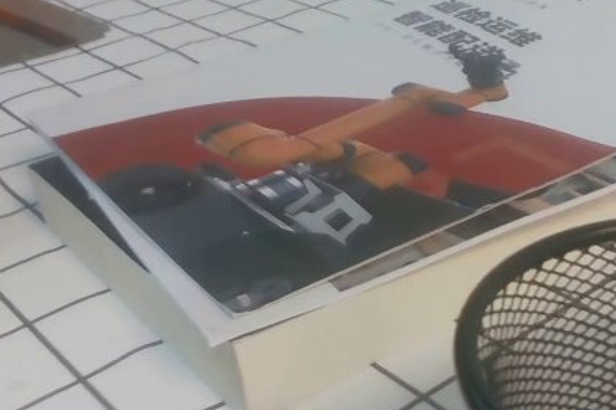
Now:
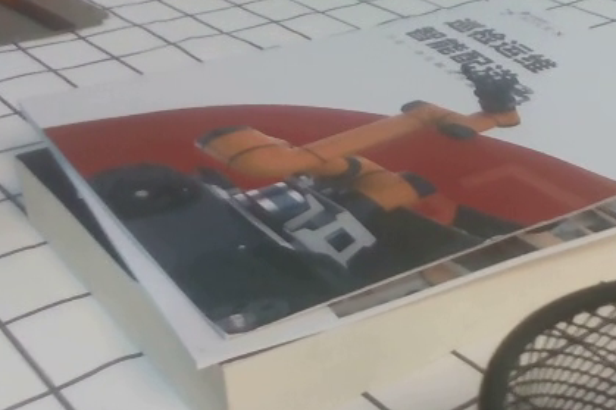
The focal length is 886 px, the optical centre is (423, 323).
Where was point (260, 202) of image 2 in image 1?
[261, 190]
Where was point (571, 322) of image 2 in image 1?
[540, 268]
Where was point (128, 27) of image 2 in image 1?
[129, 37]
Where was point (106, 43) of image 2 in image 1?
[109, 54]
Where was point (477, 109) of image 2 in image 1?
[465, 86]
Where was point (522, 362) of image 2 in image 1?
[495, 307]
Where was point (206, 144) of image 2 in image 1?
[206, 140]
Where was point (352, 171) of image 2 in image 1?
[347, 154]
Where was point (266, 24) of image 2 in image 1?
[261, 23]
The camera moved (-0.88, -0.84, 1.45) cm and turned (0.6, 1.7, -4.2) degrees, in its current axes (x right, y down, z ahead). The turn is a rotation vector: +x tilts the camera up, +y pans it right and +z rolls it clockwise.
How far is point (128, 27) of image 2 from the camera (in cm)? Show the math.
Same point in image 1: (129, 37)
Lens distortion: small
Without the rotation = (129, 37) rotated by (-0.6, -1.7, 4.2) degrees = (122, 23)
Shift in x = 122 - 128 = -6 px, too small to triangulate
Estimated depth: about 61.2 cm
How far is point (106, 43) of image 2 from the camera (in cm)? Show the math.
Same point in image 1: (109, 54)
Lens distortion: small
Without the rotation = (109, 54) rotated by (-0.6, -1.7, 4.2) degrees = (101, 38)
Shift in x = 101 - 106 = -5 px, too small to triangulate
Estimated depth: about 58.6 cm
